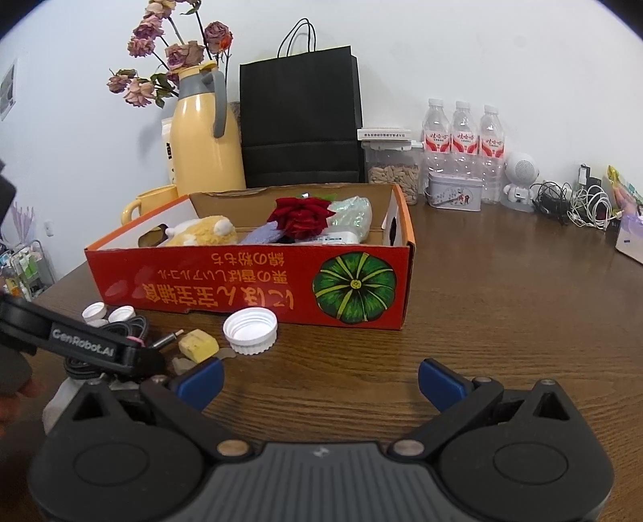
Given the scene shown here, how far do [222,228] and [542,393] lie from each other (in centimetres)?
31.6

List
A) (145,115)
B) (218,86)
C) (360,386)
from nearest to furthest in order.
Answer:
(360,386), (218,86), (145,115)

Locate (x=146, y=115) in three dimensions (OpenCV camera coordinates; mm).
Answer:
(-541, -534, 683)

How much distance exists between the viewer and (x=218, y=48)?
1.356 feet

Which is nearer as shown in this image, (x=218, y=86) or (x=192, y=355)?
(x=192, y=355)

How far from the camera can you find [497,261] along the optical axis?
31.8cm

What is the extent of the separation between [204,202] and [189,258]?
0.256 metres

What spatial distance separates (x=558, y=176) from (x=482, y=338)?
632 mm

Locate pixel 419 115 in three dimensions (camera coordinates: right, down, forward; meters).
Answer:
(0.214, -0.386, 0.556)

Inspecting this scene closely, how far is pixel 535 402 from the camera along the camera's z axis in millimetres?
66

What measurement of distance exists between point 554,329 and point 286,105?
0.583 metres

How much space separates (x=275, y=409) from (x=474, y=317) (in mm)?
174

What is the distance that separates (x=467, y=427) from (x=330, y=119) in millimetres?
574

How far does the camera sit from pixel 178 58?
1.310 ft

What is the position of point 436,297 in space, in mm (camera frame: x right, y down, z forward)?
(104, 7, 259)

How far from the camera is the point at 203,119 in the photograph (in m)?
0.432

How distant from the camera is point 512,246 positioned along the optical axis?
359 millimetres

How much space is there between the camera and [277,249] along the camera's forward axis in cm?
20.0

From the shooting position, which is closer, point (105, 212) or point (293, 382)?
point (293, 382)

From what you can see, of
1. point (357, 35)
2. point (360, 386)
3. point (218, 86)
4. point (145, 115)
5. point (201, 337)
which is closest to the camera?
point (360, 386)

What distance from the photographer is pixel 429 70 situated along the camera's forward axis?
493 mm

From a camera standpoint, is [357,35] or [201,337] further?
[357,35]

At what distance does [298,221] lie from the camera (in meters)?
0.255
